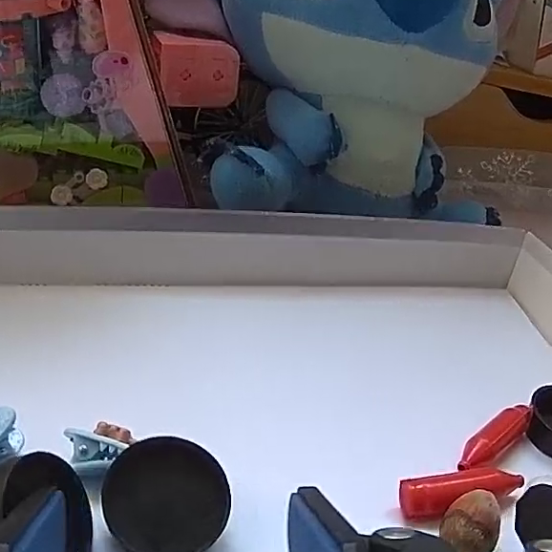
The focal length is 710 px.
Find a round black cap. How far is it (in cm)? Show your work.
Position in the image: (166, 497)
Edges: (100, 499), (230, 499)
Size in the image = 230 - 100 = 130 px
True size ~ 3.3 cm
Distance from the camera = focal length * true size / size in the image = 710 * 3.3 / 130 = 18.0 cm
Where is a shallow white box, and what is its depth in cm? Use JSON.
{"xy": [187, 249], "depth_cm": 29.7}
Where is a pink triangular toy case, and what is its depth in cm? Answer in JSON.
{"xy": [2, 14], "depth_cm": 28.9}
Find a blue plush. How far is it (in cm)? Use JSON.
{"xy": [368, 34], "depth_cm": 29.6}
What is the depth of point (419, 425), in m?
0.235
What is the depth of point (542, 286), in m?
0.298
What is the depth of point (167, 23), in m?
0.348
